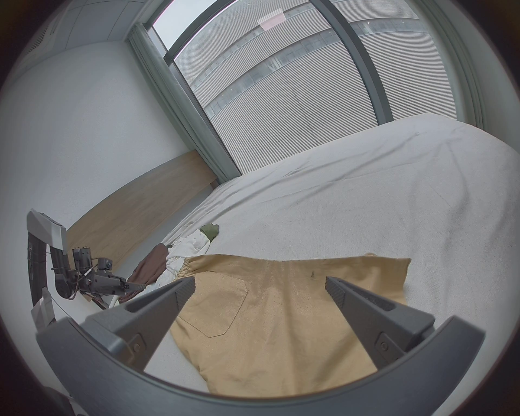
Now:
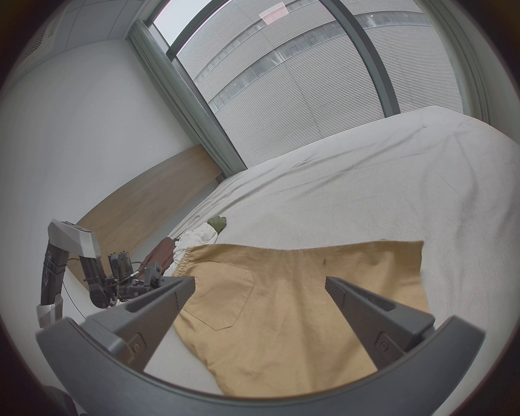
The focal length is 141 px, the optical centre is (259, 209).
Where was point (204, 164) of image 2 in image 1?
[199, 170]
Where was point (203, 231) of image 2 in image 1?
[196, 238]
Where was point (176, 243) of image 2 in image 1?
[169, 249]
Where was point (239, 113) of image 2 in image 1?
[234, 120]
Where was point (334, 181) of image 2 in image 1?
[324, 191]
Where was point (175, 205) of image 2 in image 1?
[169, 211]
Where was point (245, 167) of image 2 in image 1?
[240, 174]
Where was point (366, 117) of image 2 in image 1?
[359, 125]
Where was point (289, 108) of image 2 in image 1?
[284, 116]
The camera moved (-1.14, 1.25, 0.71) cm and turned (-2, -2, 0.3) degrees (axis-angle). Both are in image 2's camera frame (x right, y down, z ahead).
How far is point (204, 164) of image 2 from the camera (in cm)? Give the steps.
Same point in image 1: (199, 170)
Lens distortion: small
Without the rotation = (199, 170) rotated by (2, 2, -0.3) degrees = (204, 166)
Disparity in y = 166 − 164 = 2 px, too small to triangulate
Depth ≈ 130.5 cm
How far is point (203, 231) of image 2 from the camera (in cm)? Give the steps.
Same point in image 1: (196, 238)
Lens distortion: small
Without the rotation = (196, 238) rotated by (2, 2, -0.3) degrees = (202, 233)
Disparity in y = 233 − 231 = 2 px, too small to triangulate
Depth ≈ 50.5 cm
